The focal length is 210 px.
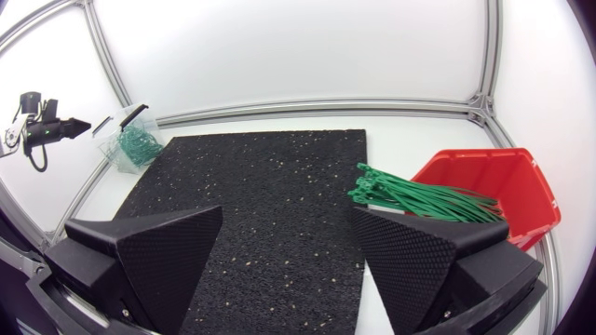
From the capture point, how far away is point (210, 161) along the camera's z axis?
494 mm

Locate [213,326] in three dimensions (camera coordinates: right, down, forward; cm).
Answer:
(-10.6, 23.8, 21.2)

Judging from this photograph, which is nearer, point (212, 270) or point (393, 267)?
point (393, 267)

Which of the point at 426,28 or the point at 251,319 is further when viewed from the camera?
the point at 426,28

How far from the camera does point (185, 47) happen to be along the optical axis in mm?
546

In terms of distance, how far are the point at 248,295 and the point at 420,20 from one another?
0.641 meters

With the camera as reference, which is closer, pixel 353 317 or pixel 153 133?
pixel 353 317

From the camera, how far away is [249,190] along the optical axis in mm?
399

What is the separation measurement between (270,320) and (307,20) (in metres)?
0.589

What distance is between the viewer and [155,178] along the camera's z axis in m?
0.498

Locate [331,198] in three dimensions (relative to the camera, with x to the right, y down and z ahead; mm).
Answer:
(70, 70, 345)

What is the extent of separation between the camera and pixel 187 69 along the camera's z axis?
1.980 feet

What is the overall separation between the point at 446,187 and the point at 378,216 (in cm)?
25.2

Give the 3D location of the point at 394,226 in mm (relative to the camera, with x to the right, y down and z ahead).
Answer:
(38, 25, 67)

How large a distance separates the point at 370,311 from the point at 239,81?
0.635 metres

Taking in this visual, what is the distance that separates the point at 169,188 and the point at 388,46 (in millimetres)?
636

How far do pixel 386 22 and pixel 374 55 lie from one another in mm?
92

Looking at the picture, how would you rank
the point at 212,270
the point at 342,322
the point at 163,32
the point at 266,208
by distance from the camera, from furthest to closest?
the point at 163,32 > the point at 266,208 > the point at 212,270 > the point at 342,322

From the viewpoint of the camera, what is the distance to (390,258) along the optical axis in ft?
0.223

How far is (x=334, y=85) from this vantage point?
1.772 feet

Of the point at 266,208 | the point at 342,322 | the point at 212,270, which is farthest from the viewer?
the point at 266,208

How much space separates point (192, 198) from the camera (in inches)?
16.20

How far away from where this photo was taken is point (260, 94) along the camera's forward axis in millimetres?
619
